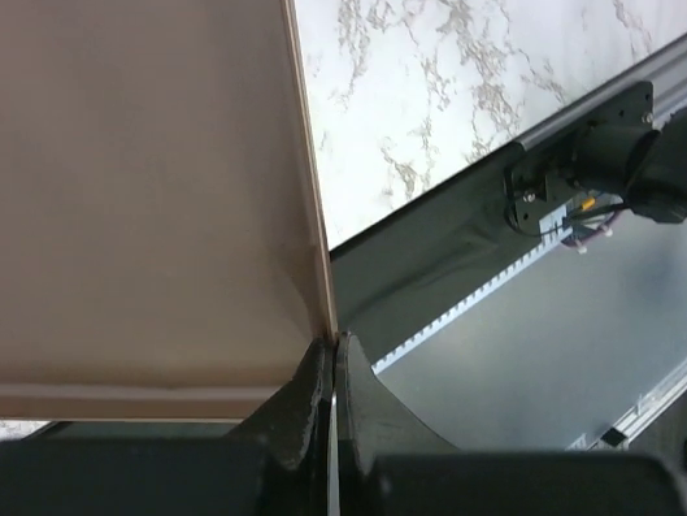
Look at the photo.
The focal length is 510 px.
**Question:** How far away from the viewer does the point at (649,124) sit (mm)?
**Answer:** 530 millimetres

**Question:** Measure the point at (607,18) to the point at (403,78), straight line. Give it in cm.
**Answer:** 22.7 centimetres

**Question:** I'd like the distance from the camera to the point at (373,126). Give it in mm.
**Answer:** 376 millimetres

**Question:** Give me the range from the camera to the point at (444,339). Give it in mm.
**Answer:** 494 millimetres

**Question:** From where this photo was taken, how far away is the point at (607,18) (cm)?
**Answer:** 46.1 centimetres

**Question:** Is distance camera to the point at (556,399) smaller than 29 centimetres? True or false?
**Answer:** false

